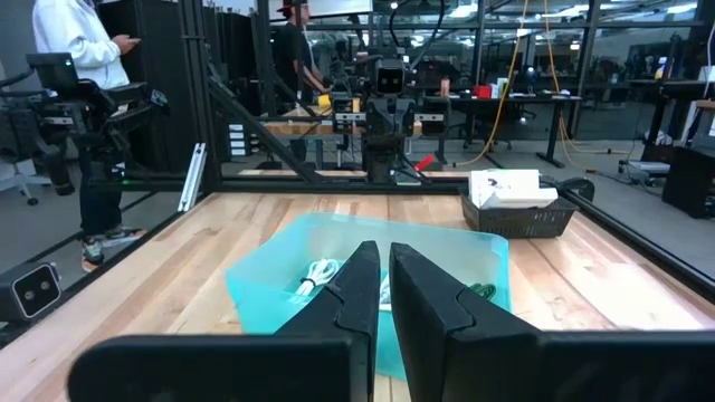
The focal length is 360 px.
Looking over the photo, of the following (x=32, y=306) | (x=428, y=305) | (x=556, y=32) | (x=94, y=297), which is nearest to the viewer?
(x=428, y=305)

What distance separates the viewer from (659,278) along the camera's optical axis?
1.475 feet

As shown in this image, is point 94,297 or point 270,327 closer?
point 270,327

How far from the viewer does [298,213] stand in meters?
0.664

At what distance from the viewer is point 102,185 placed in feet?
2.574

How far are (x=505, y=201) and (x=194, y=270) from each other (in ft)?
1.410

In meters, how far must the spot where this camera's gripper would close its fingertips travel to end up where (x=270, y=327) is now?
0.265

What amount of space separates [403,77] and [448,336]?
22.02 inches

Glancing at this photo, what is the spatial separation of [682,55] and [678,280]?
4.014m

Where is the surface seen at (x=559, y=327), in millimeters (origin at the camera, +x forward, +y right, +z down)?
(366, 206, 131)

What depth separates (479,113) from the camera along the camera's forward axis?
394.4cm

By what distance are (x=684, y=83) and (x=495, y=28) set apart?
70.14 inches

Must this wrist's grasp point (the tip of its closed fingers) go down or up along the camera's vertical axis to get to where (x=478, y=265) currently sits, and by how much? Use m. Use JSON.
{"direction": "down", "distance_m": 0.060}

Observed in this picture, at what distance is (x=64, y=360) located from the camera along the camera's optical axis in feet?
1.070

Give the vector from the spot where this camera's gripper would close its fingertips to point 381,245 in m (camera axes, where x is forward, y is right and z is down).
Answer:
(0.365, 0.023, 0.042)

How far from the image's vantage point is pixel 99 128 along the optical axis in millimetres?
707

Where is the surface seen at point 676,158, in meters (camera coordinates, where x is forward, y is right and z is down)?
(2.886, 2.564, -0.319)

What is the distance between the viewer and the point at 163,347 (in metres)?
0.035

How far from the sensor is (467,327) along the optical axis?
60 millimetres

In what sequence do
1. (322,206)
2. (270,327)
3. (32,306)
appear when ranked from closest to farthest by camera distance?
(270,327) < (32,306) < (322,206)

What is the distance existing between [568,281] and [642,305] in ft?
0.244

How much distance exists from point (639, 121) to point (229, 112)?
493.0 cm

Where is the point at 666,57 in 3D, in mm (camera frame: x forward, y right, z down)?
(3309, 2846, -1285)

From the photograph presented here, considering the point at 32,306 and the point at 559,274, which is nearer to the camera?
the point at 32,306

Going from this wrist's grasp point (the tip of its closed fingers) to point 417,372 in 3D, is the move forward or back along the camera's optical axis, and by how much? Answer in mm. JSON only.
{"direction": "back", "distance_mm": 30}

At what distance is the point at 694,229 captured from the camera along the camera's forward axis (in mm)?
2464

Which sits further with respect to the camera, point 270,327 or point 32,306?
point 32,306
